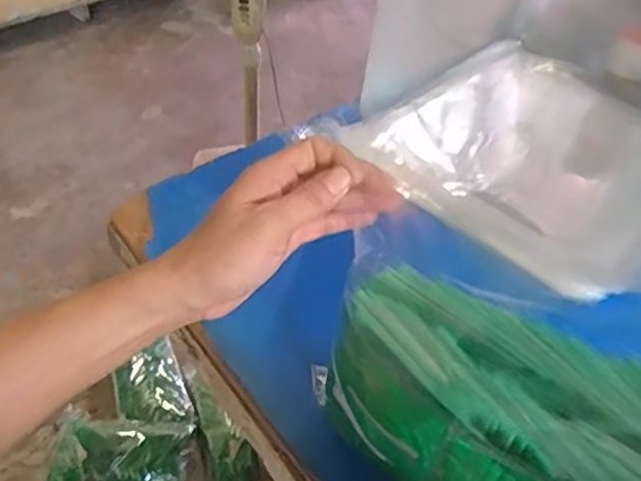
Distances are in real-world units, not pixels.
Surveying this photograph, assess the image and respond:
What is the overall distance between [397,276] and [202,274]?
0.484 feet

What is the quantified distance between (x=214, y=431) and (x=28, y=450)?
1.249 feet

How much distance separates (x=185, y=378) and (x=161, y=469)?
19.9cm

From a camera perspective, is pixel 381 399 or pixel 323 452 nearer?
pixel 381 399

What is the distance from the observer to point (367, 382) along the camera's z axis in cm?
41.6

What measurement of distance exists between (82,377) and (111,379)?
98.6cm

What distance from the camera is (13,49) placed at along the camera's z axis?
1.950 m

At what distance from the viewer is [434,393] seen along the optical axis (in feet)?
1.239

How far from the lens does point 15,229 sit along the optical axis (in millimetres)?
1578

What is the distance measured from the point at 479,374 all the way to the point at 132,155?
1514 mm

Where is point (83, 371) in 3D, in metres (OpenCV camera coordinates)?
(-0.142, 0.079, 0.350)

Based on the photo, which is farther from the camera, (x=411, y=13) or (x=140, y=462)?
(x=140, y=462)

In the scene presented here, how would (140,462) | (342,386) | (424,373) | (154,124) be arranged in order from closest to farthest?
(424,373)
(342,386)
(140,462)
(154,124)

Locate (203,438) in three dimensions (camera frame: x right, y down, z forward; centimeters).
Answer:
(-23.9, 39.3, 121.4)

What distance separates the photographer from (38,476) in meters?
1.159

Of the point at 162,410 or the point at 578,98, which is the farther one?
the point at 162,410

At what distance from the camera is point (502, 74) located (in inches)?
35.78

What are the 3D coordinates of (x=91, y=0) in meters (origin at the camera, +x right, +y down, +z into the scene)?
(-0.839, -0.885, 2.054)

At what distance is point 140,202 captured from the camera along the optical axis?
637 mm

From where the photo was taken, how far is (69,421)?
1156mm

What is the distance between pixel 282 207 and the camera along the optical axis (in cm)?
35.1

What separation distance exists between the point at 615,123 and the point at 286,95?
52.96 inches

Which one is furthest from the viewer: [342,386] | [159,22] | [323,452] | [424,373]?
[159,22]
